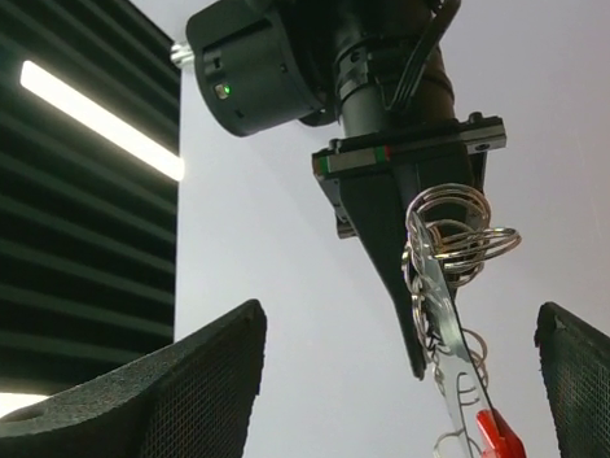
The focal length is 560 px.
please estimate depth for the surface at (110,287)
Roughly is fine.
around 102 in
Find the distance between the surface at (288,327) and the camera. Roughly is fine.
around 35 in
If I'm looking through this camera, how far away is the surface at (150,326)? Roughly is fine.
around 107 in
Range to the surface at (233,401)? Roughly is fine.
around 5 in
Give the depth of the surface at (361,251) relative to the camera. Roughly is fine.
around 34 in
